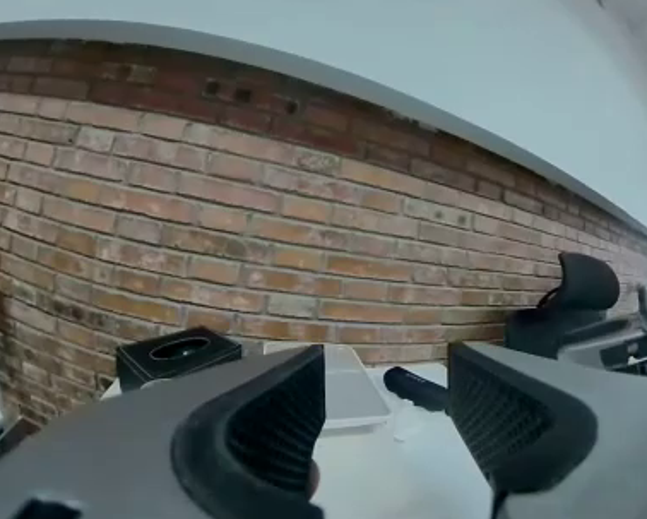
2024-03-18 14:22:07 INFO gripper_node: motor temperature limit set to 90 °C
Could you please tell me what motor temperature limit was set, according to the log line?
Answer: 90 °C
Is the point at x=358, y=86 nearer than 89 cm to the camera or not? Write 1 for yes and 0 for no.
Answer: 1
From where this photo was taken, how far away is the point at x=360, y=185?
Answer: 60.3 cm
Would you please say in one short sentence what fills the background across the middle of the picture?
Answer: It is a brick wall.
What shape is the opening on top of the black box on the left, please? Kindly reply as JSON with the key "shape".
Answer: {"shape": "oval"}
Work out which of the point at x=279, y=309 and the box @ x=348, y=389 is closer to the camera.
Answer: The box @ x=348, y=389
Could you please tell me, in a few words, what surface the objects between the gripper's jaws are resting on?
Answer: A white tabletop
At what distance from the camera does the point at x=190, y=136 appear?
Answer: 52.6 cm
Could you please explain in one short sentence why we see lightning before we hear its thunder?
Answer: Light travels much faster than sound, so the flash reaches us first.
